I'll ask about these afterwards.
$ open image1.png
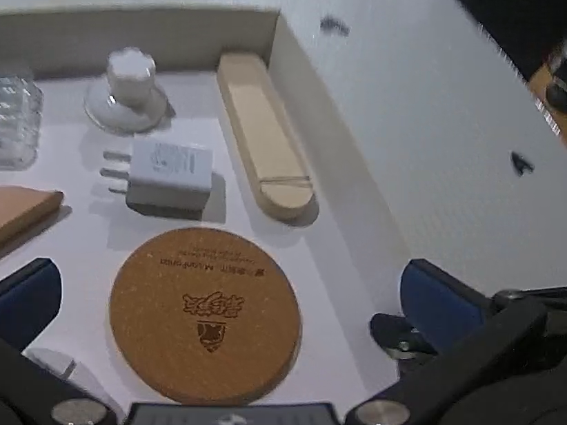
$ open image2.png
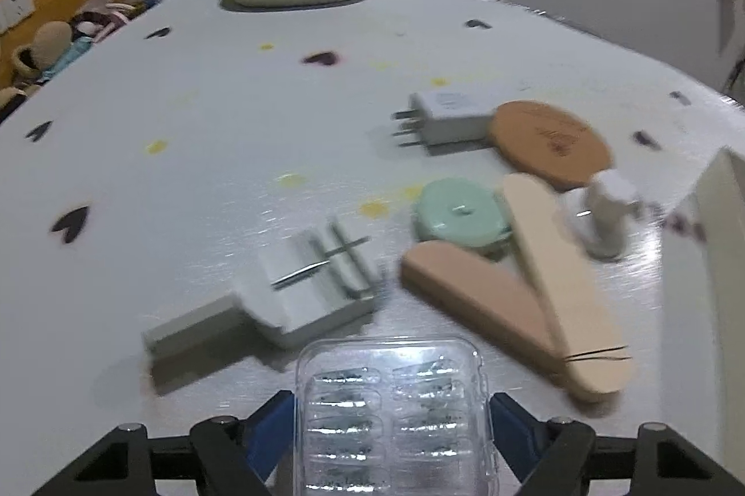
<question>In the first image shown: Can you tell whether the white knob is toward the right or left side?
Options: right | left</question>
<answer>left</answer>
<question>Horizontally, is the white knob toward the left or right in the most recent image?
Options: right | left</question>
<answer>right</answer>
